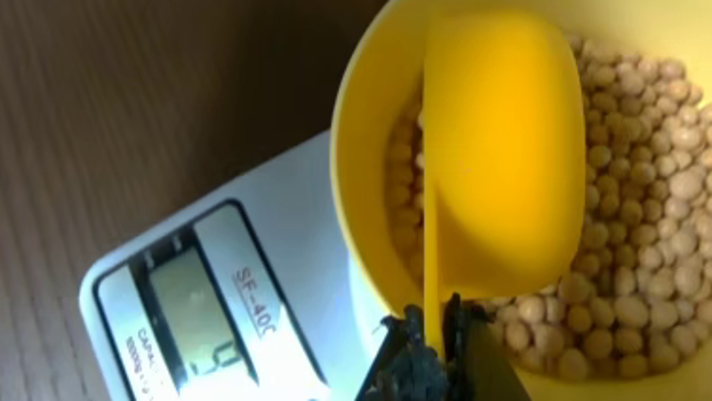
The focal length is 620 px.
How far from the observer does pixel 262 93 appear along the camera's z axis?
23.5 cm

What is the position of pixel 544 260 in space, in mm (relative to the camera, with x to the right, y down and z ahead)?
(36, 11, 114)

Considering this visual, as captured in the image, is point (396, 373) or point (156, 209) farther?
point (156, 209)

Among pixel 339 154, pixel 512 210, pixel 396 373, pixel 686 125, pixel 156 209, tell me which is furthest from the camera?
pixel 156 209

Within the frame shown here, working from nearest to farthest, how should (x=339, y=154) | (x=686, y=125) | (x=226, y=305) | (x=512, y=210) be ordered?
(x=512, y=210) → (x=339, y=154) → (x=686, y=125) → (x=226, y=305)

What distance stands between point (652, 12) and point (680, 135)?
3.4cm

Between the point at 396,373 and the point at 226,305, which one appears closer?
the point at 396,373

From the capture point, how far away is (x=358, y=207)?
14.0cm

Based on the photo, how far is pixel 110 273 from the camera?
0.681 ft

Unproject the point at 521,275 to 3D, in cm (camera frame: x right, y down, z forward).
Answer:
(3.1, 1.4, 11.5)

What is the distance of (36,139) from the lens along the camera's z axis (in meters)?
0.244

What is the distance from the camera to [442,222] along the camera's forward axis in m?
0.112

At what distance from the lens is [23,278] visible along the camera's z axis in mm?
229

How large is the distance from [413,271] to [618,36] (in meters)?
0.088

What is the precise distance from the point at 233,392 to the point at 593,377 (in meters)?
0.103

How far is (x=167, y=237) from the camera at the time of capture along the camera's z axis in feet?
0.672

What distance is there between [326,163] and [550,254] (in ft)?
0.327

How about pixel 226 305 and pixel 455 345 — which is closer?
pixel 455 345

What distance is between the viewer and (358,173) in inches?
5.64

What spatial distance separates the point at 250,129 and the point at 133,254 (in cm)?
5.9

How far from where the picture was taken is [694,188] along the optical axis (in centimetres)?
15.2

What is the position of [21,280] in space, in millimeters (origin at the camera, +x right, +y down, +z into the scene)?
(-115, 27, 229)

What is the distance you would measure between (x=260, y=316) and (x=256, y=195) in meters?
0.038
